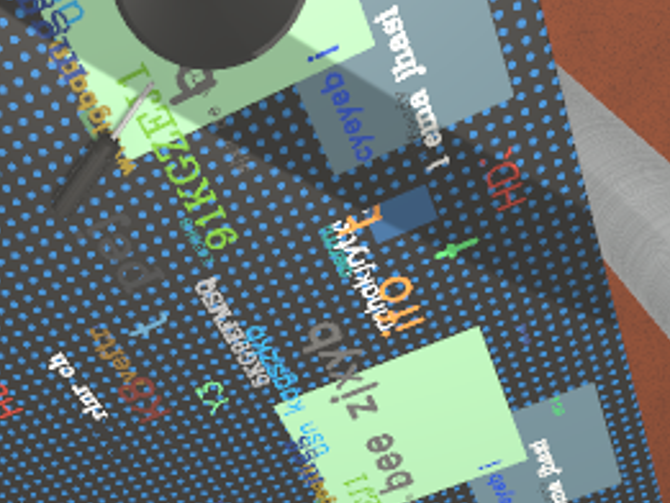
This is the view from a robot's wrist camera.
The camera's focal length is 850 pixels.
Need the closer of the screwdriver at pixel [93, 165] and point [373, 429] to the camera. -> the screwdriver at pixel [93, 165]
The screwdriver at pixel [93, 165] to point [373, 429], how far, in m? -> approximately 0.307 metres
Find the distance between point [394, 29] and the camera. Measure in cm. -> approximately 49.7 centimetres
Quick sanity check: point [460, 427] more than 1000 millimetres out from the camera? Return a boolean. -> false
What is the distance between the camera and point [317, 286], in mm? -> approximately 581 millimetres
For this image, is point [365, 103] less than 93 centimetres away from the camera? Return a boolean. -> true
